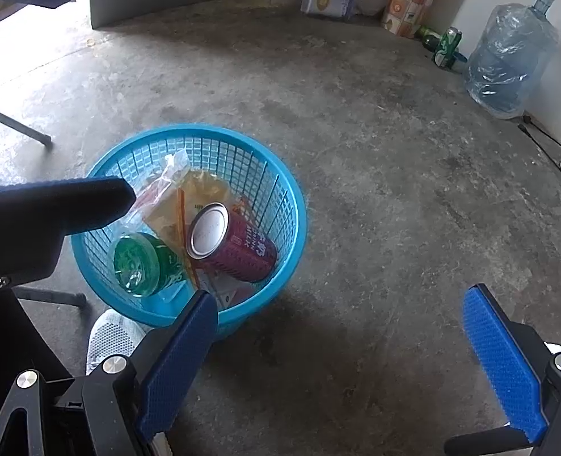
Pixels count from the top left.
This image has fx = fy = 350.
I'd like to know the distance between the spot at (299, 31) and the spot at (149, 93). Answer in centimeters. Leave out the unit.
57.1

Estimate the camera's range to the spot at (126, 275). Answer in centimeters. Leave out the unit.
33.6

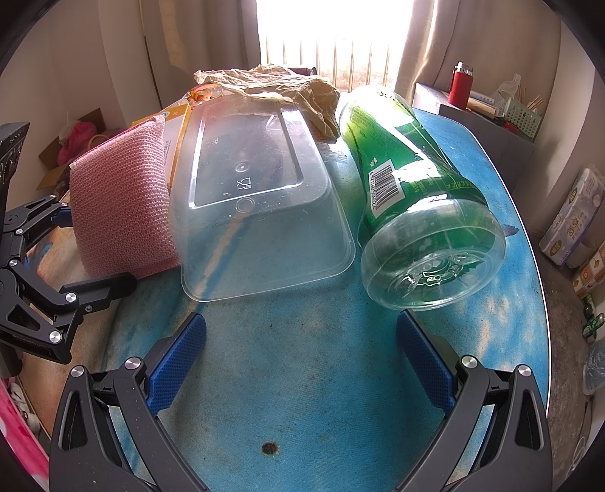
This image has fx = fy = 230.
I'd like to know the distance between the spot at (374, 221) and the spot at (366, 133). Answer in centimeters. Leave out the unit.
6.6

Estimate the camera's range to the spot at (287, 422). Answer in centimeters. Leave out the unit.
8.5

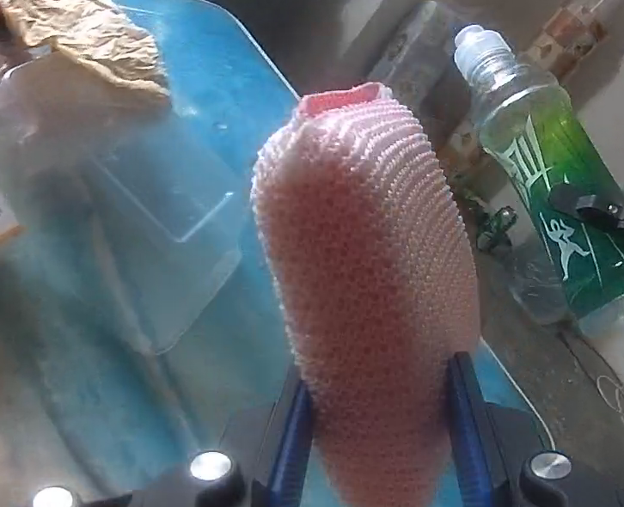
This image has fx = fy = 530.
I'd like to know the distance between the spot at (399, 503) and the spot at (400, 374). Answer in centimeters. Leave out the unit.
3.7

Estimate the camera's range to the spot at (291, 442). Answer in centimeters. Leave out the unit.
9.3

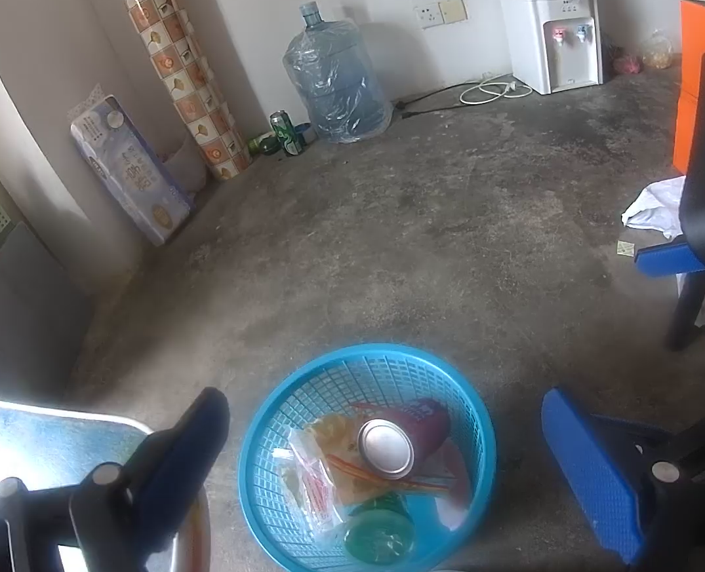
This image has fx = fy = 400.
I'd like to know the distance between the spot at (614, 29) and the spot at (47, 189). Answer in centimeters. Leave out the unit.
202.4

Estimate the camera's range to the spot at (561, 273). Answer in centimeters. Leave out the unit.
62.4

